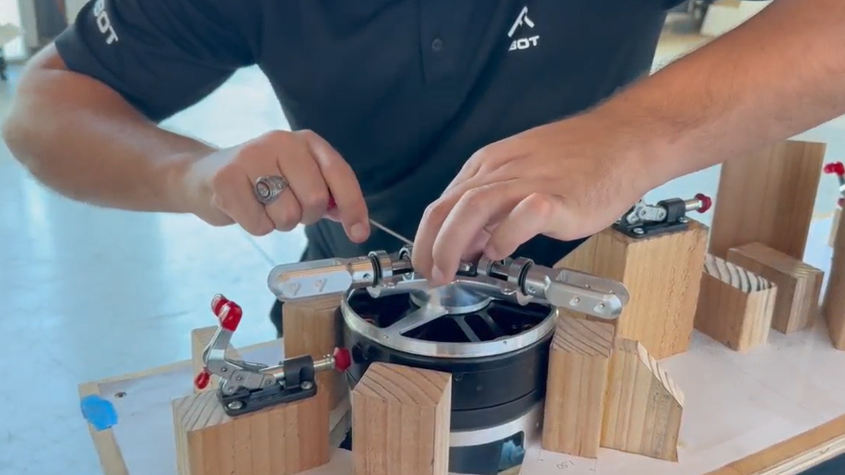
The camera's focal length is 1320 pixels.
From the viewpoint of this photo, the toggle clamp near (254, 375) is 0.77 m away.
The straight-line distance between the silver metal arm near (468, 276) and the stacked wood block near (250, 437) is 0.17 m.
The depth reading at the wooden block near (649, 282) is 0.91 m.
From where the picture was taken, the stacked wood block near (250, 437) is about 0.77 m away.
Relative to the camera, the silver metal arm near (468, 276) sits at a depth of 0.82 m.
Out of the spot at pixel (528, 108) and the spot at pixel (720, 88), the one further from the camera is the spot at pixel (528, 108).
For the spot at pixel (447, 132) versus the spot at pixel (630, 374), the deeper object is the spot at pixel (447, 132).
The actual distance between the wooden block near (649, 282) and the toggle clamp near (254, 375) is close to 0.30 m.
